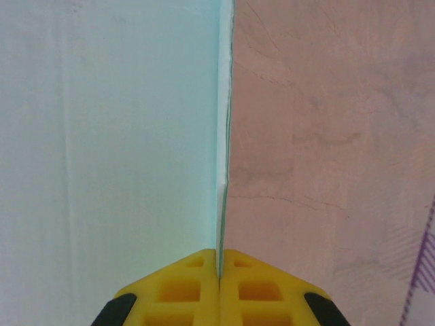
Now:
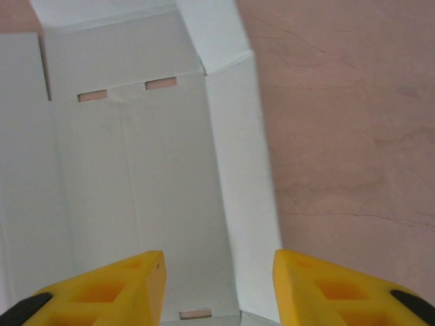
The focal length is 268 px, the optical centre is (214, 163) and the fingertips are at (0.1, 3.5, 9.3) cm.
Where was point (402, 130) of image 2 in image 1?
[307, 131]
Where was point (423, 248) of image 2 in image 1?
[303, 224]
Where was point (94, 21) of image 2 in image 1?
out of view
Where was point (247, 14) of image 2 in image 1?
out of view
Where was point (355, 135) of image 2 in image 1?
[282, 129]
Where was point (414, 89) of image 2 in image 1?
[317, 101]
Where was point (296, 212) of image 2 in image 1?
[235, 195]
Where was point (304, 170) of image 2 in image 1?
[246, 155]
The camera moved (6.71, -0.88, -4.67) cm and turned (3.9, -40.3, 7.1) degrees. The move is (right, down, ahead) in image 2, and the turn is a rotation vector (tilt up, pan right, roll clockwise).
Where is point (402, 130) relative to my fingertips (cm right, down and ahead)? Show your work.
Same point in image 1: (307, 131)
Lens distortion: small
Corrected for the turn = (307, 131) rotated by (-3.9, 40.3, -7.1) degrees = (652, 92)
Disparity in x = 652 - 402 = 250 px
Pixels from centre = 652 - 214 = 438 px
Depth = (focal length × move right - pixels from centre × move ahead) / disparity = (268 × 6.71 - 438 × (-4.67)) / 250 = (1798.28 - (-2045.46)) / 250 = 3843.74 / 250 = 15.4 cm
Right of the camera = (x - centre x) × depth / focal length = (402 - 214) × 15.4 / 268 = 10.8 cm
Down from the camera = (y - centre y) × depth / focal length = (130 - 163) × 15.4 / 268 = -1.9 cm
From the fingertips = (right, down, depth) - fingertips = (10.8, -1.9, 15.4) - (0.1, 3.5, 9.3) = (10.7, -5.4, 6.1) cm
Between the fingers? no
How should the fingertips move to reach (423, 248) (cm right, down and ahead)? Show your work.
Same point in image 1: (303, 224)
Lens distortion: small
Corrected for the turn = (303, 224) rotated by (-3.9, 40.3, -7.1) degrees = (684, 266)
Disparity in x = 684 - 423 = 261 px
Pixels from centre = 684 - 214 = 470 px
Depth = (focal length × move right - pixels from centre × move ahead) / disparity = (268 × 6.71 - 470 × (-4.67)) / 261 = (1798.28 - (-2194.9)) / 261 = 3993.18 / 261 = 15.3 cm
Right of the camera ≈ 12.1 cm
Down from the camera ≈ 4.9 cm
From the fingertips = (right, down, depth) - fingertips = (12.1, 4.9, 15.3) - (0.1, 3.5, 9.3) = (12.0, 1.4, 6.0) cm
Between the fingers? no
